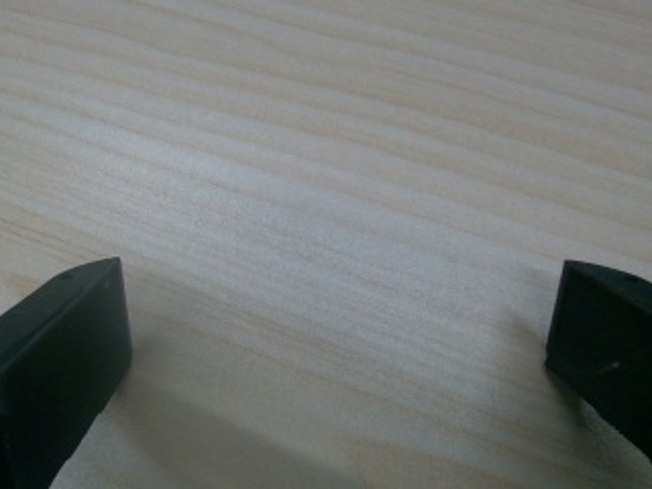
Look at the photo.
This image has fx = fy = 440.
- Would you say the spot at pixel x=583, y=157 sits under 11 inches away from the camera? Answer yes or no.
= yes
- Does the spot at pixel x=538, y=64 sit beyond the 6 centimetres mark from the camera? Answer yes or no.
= yes
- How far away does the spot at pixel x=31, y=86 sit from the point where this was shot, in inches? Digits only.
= 5.1
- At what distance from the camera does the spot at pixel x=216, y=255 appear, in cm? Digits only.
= 11.2
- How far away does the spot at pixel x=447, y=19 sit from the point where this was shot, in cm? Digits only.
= 15.4
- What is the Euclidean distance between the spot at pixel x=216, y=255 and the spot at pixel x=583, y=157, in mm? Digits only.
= 106
